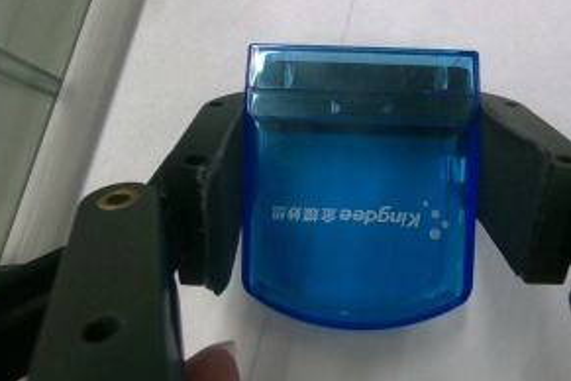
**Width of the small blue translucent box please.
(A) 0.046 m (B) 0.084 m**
(A)

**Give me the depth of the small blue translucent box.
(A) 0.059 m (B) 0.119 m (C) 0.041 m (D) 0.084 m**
(D)

